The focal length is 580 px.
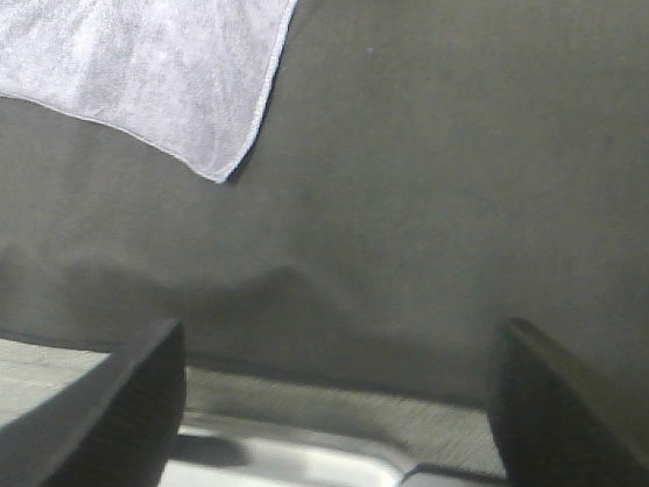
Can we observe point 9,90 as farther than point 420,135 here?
Yes

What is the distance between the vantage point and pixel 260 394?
35.0cm

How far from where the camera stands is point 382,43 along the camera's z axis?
37.3cm

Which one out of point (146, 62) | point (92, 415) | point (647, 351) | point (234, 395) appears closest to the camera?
point (92, 415)

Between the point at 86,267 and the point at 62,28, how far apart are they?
0.603 ft

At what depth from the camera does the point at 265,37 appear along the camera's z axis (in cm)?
39.2

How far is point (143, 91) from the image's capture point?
0.406 m

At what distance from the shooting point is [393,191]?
0.353 metres

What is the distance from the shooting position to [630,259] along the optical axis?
31.8 centimetres

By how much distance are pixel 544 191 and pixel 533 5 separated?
12.1cm

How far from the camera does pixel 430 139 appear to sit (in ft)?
1.162

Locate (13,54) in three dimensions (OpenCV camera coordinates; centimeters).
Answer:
(-23.1, -14.1, 43.5)

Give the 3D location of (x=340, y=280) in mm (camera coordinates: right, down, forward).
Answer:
(10, 22, 350)

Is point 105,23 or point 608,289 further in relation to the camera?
point 105,23

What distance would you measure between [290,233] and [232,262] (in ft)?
0.135

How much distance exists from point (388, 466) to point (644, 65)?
27.1 cm

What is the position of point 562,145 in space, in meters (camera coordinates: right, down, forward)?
(0.139, -0.057, 0.336)

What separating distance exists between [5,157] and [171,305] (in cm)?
17.2

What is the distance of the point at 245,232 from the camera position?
36.9 cm

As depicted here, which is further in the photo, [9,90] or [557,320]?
[9,90]

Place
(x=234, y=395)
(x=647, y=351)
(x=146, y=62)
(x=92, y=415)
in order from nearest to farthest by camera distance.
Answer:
(x=92, y=415) < (x=647, y=351) < (x=234, y=395) < (x=146, y=62)

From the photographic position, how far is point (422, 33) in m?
0.368

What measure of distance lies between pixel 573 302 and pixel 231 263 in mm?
201
